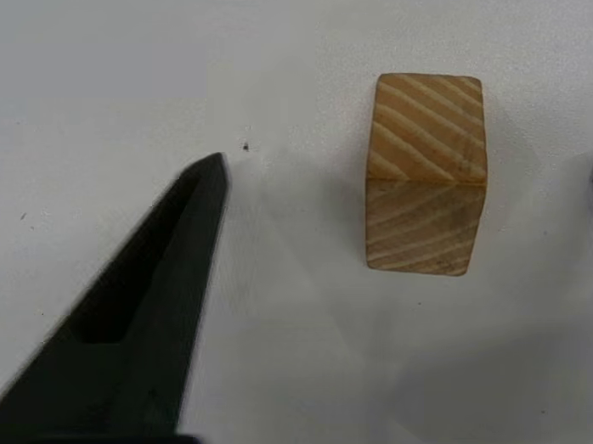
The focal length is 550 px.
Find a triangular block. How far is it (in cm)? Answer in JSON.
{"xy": [428, 172], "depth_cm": 11.1}
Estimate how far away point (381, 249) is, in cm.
12.8
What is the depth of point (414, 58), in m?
0.132
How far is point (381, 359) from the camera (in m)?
0.138
